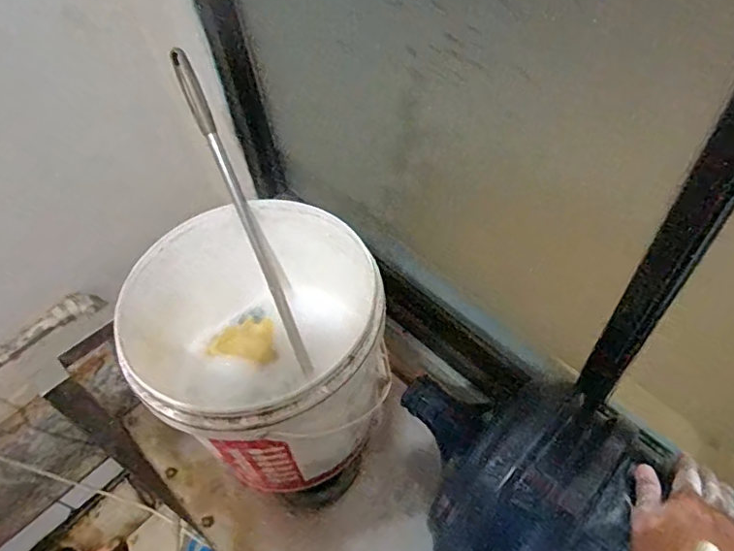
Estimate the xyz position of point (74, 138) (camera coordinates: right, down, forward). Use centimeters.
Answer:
(-61.0, -28.6, 114.3)

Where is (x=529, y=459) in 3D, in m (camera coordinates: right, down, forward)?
(0.167, 0.188, 0.550)

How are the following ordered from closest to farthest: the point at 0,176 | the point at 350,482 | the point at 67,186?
the point at 350,482 < the point at 0,176 < the point at 67,186

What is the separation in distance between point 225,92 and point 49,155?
1.351 ft

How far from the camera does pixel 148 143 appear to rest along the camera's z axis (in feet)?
4.121

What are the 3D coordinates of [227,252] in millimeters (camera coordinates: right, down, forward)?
(-203, -33, 794)

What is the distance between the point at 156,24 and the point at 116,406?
0.886 m

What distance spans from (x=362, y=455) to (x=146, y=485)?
2.935 ft

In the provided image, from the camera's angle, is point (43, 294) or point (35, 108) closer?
point (35, 108)

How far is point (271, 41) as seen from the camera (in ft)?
2.709

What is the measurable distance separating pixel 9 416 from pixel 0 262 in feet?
1.082

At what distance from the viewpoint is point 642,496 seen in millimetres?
494

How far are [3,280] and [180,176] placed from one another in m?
0.460

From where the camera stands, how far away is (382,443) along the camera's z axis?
0.807 meters

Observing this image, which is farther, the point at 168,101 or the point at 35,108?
the point at 168,101

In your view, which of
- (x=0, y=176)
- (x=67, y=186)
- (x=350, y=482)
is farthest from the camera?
(x=67, y=186)

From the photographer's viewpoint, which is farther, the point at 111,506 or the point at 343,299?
the point at 111,506

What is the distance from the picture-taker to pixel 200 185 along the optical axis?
4.588 feet

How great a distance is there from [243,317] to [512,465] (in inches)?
18.96

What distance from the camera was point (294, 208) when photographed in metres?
0.757

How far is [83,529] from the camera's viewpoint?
4.699 ft

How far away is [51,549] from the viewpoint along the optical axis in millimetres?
1411

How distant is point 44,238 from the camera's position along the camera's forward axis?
1157mm
